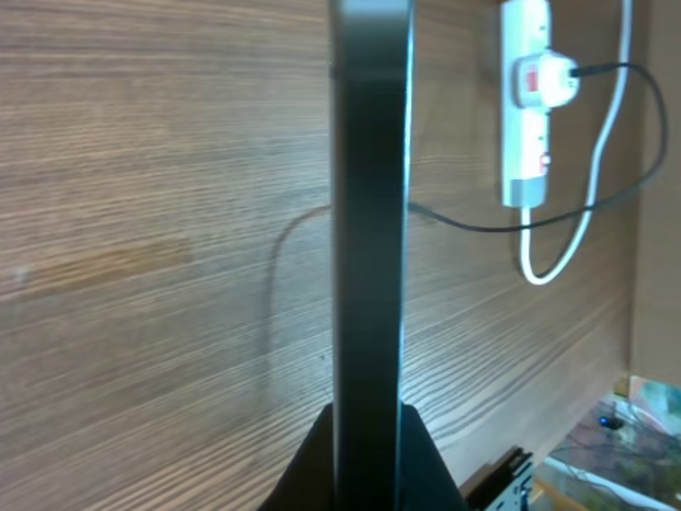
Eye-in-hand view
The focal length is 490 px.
Seen from the camera, which is farther off, the point at (544, 21) or the phone located at (372, 196)?
The point at (544, 21)

Please tell me the depth of the socket located at (526, 97) as seen from the camera.
453 millimetres

Distance of the point at (603, 184) from the lens?
669 millimetres

Which one is deeper in the image, the point at (494, 486) or the point at (294, 12)?
The point at (494, 486)

Tell me the distance from the viewpoint to the point at (94, 177).
260 millimetres

